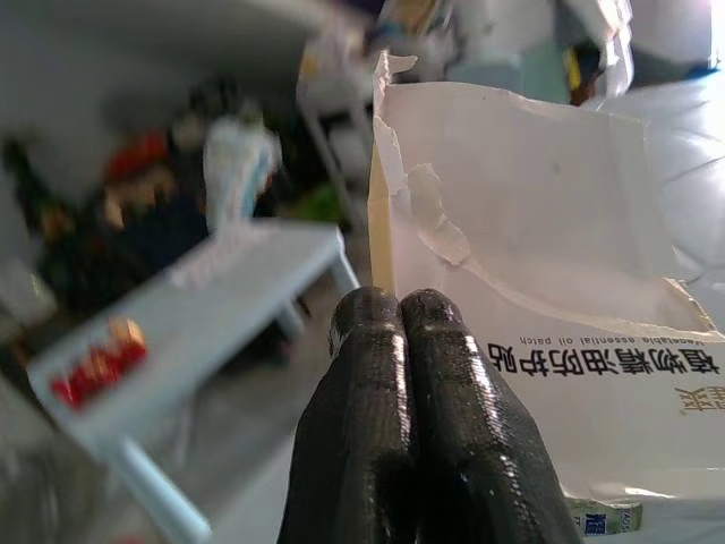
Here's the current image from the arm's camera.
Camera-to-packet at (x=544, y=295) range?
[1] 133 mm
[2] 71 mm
[1]
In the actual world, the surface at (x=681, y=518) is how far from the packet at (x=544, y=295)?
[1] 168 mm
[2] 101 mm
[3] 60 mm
[3]
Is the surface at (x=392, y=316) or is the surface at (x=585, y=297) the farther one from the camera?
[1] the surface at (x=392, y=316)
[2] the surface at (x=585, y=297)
[2]
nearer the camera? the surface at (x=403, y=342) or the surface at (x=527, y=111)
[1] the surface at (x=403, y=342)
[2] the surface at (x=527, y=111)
[1]
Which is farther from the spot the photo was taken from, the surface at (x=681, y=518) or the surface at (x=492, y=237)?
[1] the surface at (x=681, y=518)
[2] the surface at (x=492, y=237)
[2]
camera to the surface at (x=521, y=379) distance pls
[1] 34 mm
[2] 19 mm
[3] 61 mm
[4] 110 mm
[4]
